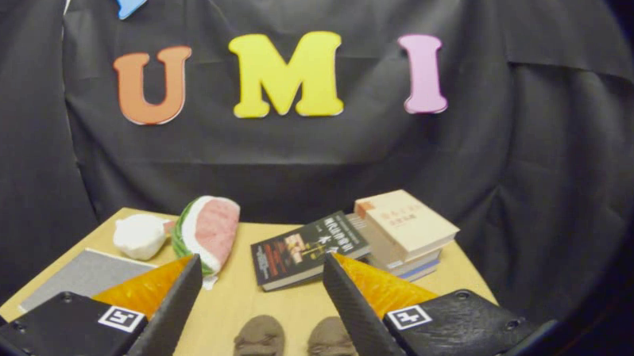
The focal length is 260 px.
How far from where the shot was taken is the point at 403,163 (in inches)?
33.73

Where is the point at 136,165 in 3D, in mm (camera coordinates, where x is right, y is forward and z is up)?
(-694, 818, 34)

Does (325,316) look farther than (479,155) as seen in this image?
No

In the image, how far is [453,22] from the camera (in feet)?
2.140

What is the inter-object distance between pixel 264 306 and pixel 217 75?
790 mm

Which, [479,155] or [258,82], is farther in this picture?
[479,155]

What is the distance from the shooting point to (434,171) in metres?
0.867

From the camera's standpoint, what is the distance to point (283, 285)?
52.0 centimetres

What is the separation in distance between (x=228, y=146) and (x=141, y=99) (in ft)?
1.320

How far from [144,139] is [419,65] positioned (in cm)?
103.5

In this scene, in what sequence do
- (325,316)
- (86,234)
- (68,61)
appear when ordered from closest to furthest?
(325,316)
(68,61)
(86,234)

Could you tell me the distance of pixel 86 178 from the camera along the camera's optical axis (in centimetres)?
80.8

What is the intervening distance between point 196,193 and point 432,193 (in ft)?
2.877

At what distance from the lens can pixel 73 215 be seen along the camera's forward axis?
0.756 meters

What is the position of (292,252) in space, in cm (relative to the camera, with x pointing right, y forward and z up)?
(-5.1, 59.0, -20.7)

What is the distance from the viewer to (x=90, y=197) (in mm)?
854

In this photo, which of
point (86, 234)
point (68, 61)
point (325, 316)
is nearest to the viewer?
point (325, 316)

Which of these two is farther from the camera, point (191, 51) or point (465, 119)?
point (465, 119)

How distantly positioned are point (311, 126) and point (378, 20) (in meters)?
0.484

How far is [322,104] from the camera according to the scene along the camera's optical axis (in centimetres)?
78.3

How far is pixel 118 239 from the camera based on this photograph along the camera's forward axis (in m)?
0.502

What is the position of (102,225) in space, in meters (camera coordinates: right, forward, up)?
(-0.748, 0.672, -0.240)

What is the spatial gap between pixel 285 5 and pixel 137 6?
607mm
